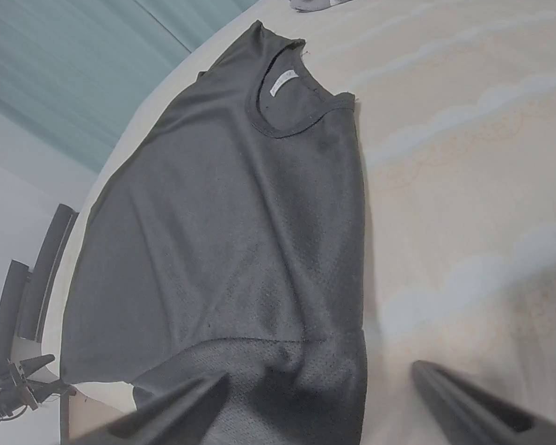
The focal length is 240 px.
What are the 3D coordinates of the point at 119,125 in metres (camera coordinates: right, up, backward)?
(-1.357, 0.832, -1.838)

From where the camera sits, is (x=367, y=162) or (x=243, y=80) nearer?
(x=367, y=162)

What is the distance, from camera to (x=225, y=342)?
13.9 cm

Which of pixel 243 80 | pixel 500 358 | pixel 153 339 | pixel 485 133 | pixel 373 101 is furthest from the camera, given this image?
pixel 243 80

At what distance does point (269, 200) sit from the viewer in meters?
0.171

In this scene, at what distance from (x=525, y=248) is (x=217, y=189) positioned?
221 mm

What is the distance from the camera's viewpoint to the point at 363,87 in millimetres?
150

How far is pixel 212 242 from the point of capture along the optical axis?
0.195m

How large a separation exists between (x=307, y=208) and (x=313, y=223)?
0.013 meters

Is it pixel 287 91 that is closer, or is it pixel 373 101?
pixel 373 101

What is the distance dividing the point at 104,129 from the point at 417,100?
247.4 cm

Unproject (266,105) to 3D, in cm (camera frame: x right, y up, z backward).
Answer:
(-1.4, 12.6, -25.3)

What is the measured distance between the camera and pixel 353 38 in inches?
7.71

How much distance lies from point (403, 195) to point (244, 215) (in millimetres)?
119

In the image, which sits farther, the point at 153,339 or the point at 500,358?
the point at 153,339

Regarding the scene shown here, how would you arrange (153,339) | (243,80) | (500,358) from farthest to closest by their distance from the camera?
(243,80), (153,339), (500,358)

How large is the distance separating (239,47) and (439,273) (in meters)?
0.489

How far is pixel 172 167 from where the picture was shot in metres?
0.307

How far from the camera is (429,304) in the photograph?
7.2 centimetres

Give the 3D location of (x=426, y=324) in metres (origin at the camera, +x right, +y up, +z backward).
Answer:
(0.051, -0.035, -0.069)

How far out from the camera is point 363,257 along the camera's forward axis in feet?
0.339

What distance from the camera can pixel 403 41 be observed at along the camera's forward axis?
15.2 cm

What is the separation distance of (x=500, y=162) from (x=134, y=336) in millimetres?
324
